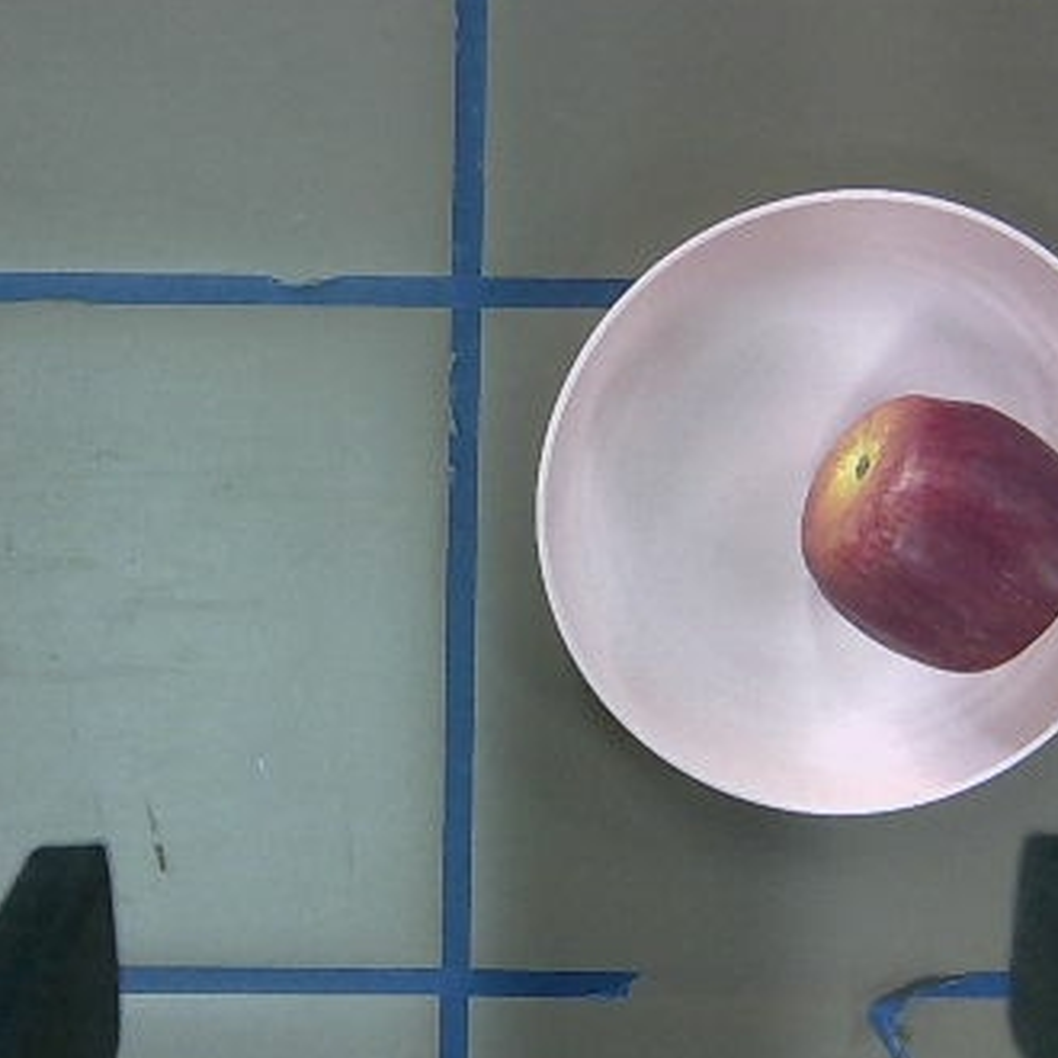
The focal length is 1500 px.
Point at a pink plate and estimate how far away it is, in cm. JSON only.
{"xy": [822, 306], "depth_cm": 48.2}
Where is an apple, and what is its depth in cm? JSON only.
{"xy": [950, 524], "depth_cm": 41.7}
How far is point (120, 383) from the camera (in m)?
0.49
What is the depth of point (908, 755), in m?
0.49
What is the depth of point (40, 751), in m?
0.51
